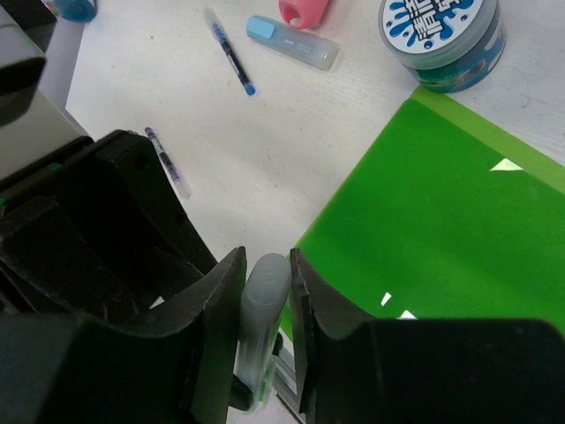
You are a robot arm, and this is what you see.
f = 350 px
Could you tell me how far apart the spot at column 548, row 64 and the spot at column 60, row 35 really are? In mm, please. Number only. 787
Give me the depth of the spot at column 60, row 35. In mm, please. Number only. 661
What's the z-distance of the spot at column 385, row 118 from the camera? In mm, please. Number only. 290
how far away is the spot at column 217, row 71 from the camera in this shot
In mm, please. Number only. 420
